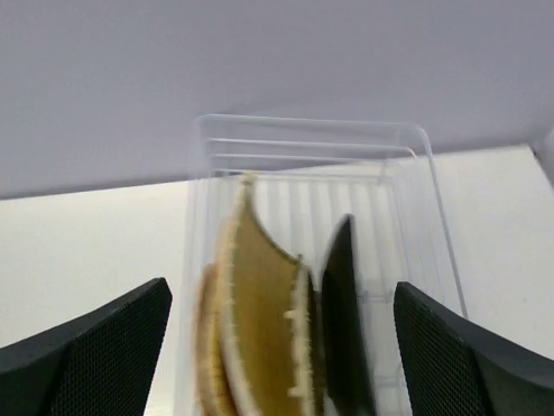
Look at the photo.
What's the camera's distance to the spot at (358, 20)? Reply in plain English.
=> The spot at (358, 20) lies at roughly 0.475 m from the camera.
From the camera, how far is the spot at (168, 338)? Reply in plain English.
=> The spot at (168, 338) sits 0.526 m from the camera.
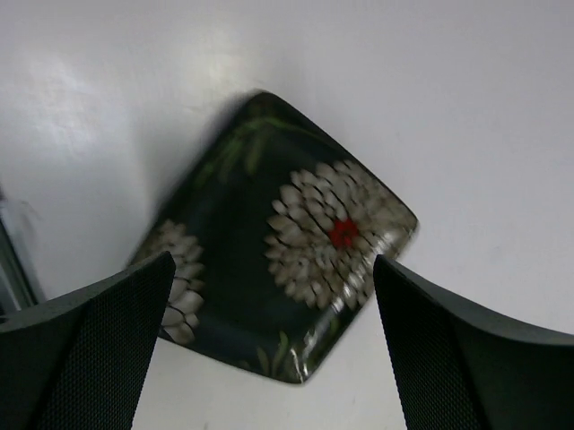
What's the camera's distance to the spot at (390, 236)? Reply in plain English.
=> The spot at (390, 236) lies at roughly 0.303 m from the camera.
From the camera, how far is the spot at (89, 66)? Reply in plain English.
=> The spot at (89, 66) sits 0.217 m from the camera.
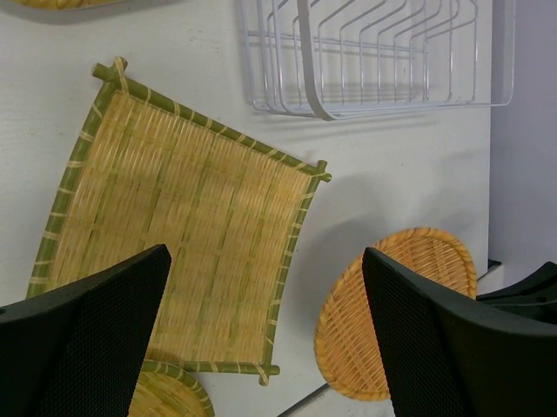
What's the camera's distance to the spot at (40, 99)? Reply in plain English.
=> The spot at (40, 99) lies at roughly 0.217 m from the camera.
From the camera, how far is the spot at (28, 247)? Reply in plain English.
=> The spot at (28, 247) sits 0.222 m from the camera.
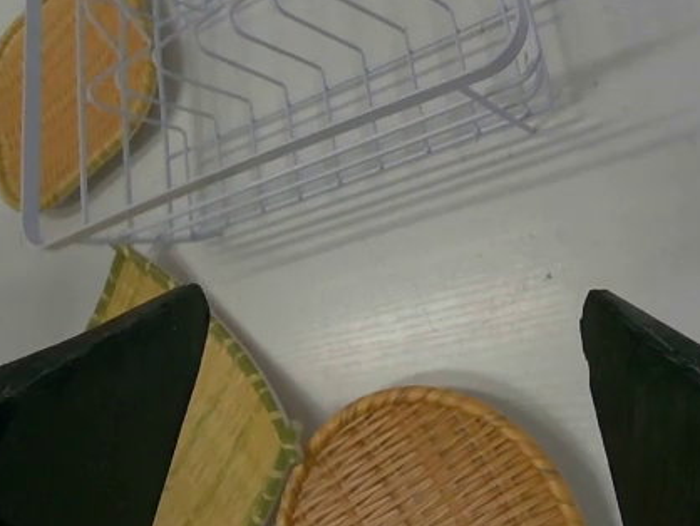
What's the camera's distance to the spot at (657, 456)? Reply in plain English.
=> The spot at (657, 456) lies at roughly 0.099 m from the camera.
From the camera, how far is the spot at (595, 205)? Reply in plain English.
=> The spot at (595, 205) sits 0.322 m from the camera.
